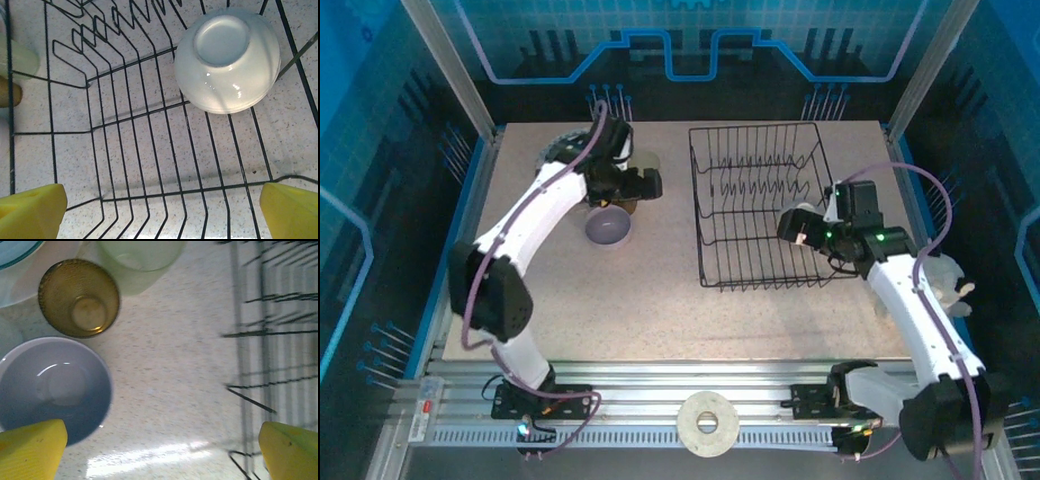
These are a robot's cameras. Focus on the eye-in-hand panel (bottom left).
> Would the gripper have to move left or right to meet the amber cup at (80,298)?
Left
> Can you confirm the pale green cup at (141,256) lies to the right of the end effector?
No
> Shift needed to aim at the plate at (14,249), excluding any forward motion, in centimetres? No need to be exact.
15 cm left / 8 cm up
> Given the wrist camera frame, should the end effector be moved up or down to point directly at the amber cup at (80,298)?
Up
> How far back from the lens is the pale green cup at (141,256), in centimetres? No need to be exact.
Approximately 27 cm
